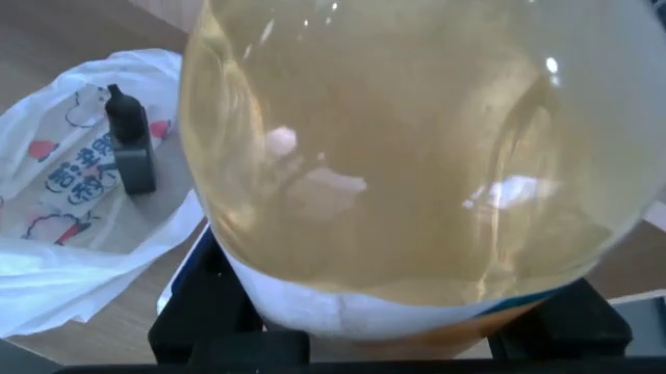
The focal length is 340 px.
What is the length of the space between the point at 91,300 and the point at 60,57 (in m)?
0.35

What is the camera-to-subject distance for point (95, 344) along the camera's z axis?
0.34 m

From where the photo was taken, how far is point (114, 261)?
12.50 inches

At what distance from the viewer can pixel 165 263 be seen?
398 millimetres

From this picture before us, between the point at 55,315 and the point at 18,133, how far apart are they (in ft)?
0.70

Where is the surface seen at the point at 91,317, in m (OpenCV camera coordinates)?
(-0.246, 0.136, 0.345)

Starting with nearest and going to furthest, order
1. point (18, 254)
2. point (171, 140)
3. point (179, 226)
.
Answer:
point (18, 254)
point (179, 226)
point (171, 140)

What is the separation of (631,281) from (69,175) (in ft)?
2.52

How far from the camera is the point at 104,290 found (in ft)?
1.12

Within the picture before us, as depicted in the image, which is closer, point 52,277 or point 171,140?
point 52,277

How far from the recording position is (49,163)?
39.9 cm

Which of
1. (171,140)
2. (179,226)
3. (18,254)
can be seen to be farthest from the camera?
(171,140)

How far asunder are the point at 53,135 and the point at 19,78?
0.372 feet

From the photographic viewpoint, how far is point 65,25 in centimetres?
49.7

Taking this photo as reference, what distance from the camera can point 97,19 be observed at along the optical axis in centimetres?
51.8

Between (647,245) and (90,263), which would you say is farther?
(647,245)

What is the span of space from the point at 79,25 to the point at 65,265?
396 mm

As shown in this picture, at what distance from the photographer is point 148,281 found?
38.5 cm

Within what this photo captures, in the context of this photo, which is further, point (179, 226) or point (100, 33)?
point (100, 33)

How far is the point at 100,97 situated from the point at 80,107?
0.03 meters

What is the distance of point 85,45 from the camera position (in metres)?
0.49

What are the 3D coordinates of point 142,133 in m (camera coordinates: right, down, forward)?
(-0.199, -0.054, 0.355)

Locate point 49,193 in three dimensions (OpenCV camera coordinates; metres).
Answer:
(-0.324, 0.011, 0.388)
